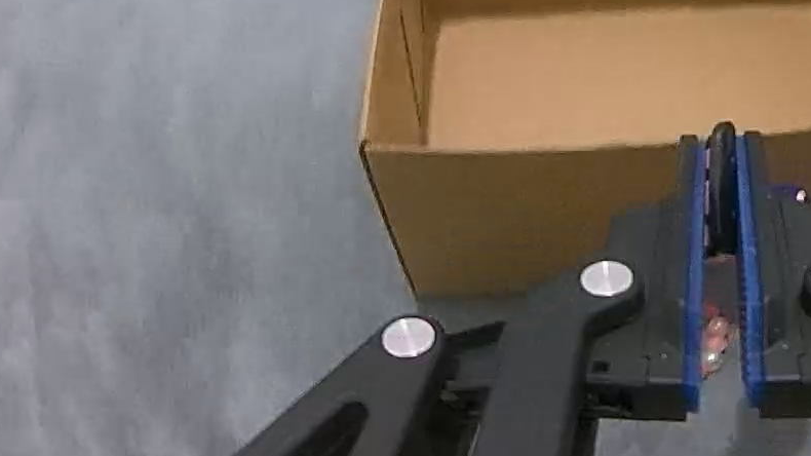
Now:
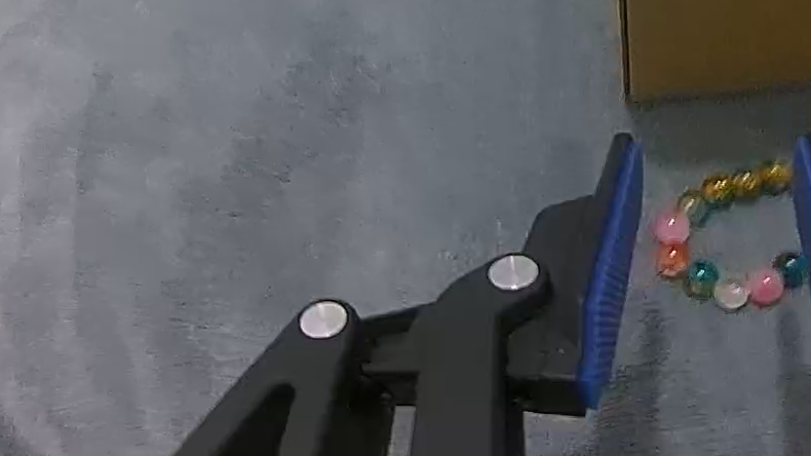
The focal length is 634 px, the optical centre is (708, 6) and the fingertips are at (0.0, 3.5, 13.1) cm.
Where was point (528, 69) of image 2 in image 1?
[348, 264]
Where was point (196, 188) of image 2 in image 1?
[124, 334]
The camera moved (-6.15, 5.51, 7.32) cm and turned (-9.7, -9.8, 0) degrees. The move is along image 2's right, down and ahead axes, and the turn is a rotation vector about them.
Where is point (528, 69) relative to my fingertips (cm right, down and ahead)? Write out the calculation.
In image 1: (348, 264)
Lens distortion: too large to triangulate
Estimated depth ≈ 21.7 cm
Right of the camera ≈ -6.4 cm
Down from the camera ≈ 2.2 cm
From the fingertips = (right, down, depth) − fingertips = (-6.4, 2.2, 21.7) − (0.0, 3.5, 13.1) = (-6.4, -1.3, 8.6) cm
If I closed now, would that point be between the fingertips? no
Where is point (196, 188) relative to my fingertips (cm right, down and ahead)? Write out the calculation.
In image 1: (124, 334)
Lens distortion: too large to triangulate
Estimated depth ≈ 15.8 cm
Right of the camera ≈ -17.7 cm
Down from the camera ≈ 6.3 cm
From the fingertips = (right, down, depth) − fingertips = (-17.7, 6.3, 15.8) − (0.0, 3.5, 13.1) = (-17.7, 2.8, 2.7) cm
If I closed now, would that point be between the fingertips? no
